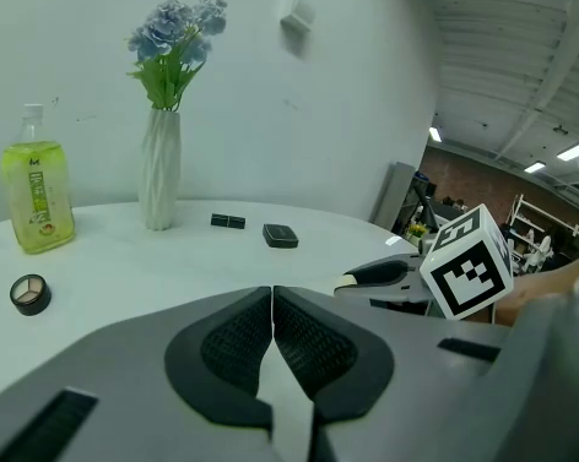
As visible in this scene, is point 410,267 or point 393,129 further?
point 393,129

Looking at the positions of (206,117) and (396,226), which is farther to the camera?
(396,226)

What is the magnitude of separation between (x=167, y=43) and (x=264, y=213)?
430 mm

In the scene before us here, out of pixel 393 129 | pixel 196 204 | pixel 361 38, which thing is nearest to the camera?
pixel 196 204

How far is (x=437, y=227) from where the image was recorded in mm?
1017

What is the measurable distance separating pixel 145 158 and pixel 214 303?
271 mm

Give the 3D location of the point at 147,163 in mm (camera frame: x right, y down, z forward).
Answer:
(-220, -98, 226)

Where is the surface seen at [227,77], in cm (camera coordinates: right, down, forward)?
(-14.5, -36.7, 33.6)

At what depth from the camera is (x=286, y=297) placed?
10.1 cm

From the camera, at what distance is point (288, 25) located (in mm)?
328

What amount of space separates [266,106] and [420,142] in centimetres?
170.7

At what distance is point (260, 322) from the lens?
9.9 centimetres

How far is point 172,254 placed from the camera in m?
0.267

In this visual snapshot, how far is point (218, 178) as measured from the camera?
0.471 m

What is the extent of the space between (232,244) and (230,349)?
282mm

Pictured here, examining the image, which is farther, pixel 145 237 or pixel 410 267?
pixel 145 237

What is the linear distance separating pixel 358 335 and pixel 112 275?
28.6cm

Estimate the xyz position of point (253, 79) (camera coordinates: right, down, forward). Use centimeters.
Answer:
(-8.8, -39.2, 37.4)

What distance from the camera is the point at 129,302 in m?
0.173

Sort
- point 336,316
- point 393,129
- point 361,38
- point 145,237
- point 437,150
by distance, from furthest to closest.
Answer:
point 437,150
point 393,129
point 361,38
point 145,237
point 336,316

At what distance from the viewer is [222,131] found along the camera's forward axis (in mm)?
408

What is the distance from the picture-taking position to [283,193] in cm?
65.2

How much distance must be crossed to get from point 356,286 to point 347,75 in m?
0.753
